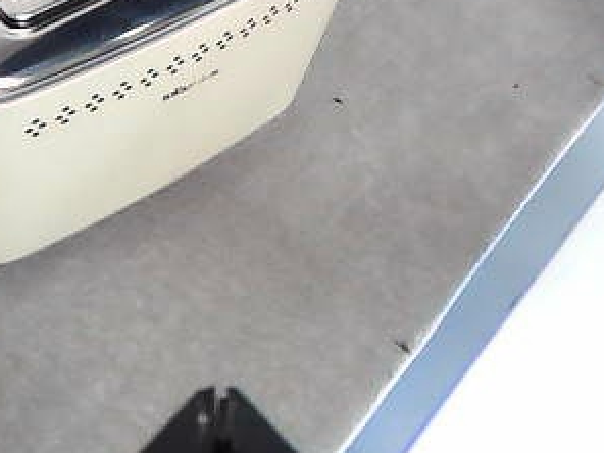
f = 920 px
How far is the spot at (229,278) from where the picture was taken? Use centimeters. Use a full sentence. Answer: From where the picture was taken, the spot at (229,278) is about 51.6 cm away.
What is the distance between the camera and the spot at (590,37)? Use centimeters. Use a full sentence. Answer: The depth of the spot at (590,37) is 66.6 cm.
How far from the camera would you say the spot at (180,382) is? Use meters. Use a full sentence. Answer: Relative to the camera, the spot at (180,382) sits at a depth of 0.482 m.
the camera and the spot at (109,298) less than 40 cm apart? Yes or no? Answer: No
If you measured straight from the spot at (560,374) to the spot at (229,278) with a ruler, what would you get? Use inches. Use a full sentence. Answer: A string stretched from the spot at (560,374) to the spot at (229,278) would measure 7.8 in.
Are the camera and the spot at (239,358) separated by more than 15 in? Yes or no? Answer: Yes
